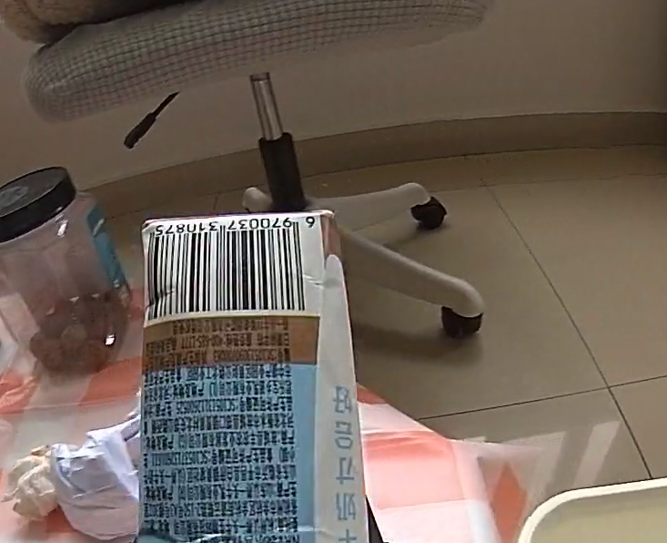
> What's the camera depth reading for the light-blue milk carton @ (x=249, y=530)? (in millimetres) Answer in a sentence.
In this image, the depth of the light-blue milk carton @ (x=249, y=530) is roughly 76mm.
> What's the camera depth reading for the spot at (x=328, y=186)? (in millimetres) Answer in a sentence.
In this image, the depth of the spot at (x=328, y=186) is roughly 1273mm.
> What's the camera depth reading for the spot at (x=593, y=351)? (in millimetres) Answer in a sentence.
In this image, the depth of the spot at (x=593, y=351) is roughly 750mm.
